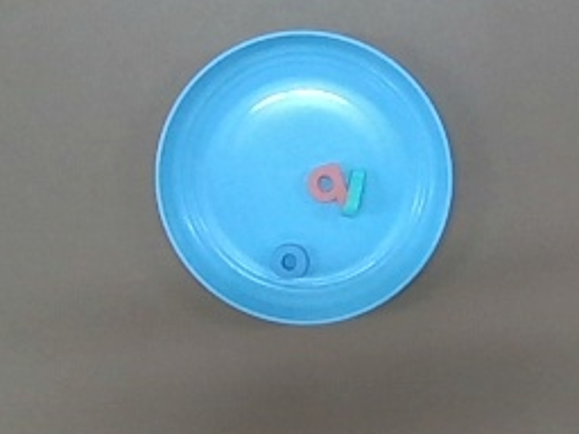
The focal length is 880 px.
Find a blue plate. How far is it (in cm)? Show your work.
Pixel: (306, 177)
Opposite edges: (157, 178), (451, 178)
Size in the image = 451 − 157 = 294 px
True size ≈ 19.7 cm
Depth = focal length × true size ÷ size in the image = 880 × 19.7 ÷ 294 = 59.0 cm
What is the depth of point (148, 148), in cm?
60.4
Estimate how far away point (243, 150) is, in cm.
59.9
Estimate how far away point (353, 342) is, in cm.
62.9
